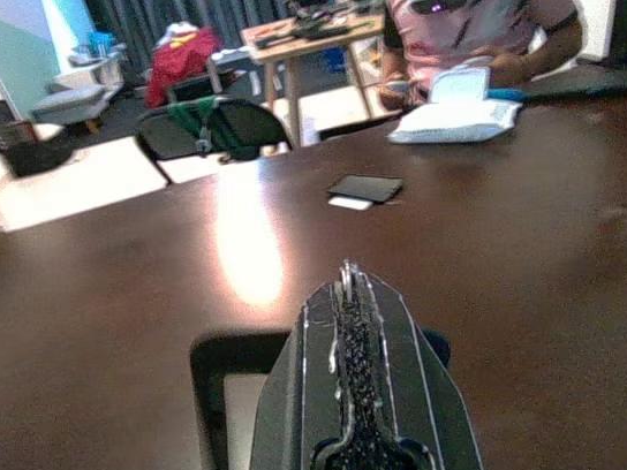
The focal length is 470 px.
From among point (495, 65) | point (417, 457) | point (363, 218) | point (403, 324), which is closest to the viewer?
point (417, 457)

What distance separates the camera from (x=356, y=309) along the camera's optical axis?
89 millimetres

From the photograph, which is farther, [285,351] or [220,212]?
[220,212]

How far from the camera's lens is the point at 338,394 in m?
0.071

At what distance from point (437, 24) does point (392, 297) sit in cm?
101.3

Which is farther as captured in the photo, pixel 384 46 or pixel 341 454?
pixel 384 46

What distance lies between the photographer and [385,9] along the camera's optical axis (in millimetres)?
1060

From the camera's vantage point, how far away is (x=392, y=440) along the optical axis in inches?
2.57

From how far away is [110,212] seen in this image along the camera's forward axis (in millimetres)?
735

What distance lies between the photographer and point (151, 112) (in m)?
1.241

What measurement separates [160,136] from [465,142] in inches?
35.04

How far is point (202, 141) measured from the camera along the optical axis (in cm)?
126.8

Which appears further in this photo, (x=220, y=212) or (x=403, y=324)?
(x=220, y=212)

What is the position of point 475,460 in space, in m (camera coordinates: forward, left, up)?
(0.065, -0.022, -0.031)

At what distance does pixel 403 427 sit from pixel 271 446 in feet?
0.065

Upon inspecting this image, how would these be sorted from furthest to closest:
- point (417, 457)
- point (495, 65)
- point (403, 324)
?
point (495, 65)
point (403, 324)
point (417, 457)

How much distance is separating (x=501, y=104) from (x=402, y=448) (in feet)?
2.321

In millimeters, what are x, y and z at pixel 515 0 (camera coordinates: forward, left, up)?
(932, -396, 460)

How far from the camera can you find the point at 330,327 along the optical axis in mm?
85

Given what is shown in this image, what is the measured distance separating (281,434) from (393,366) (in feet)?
0.066

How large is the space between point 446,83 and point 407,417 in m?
0.749

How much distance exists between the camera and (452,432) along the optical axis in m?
0.068

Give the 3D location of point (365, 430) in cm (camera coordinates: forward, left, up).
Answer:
(6.7, -0.7, -2.8)
